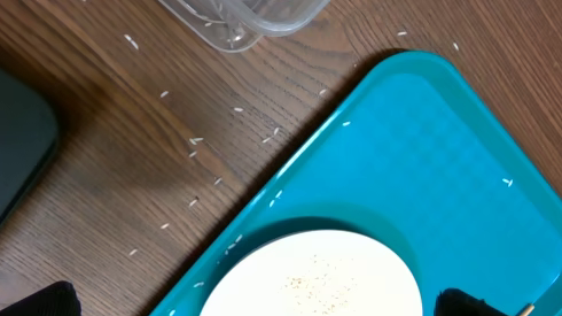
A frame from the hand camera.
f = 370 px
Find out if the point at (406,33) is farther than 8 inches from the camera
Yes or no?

yes

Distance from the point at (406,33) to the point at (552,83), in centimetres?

About 14.2 centimetres.

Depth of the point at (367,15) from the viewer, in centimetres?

It's roughly 27.1 centimetres from the lens.

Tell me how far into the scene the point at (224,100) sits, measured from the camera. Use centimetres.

It's 25.6 centimetres away.

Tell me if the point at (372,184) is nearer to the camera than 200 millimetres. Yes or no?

no

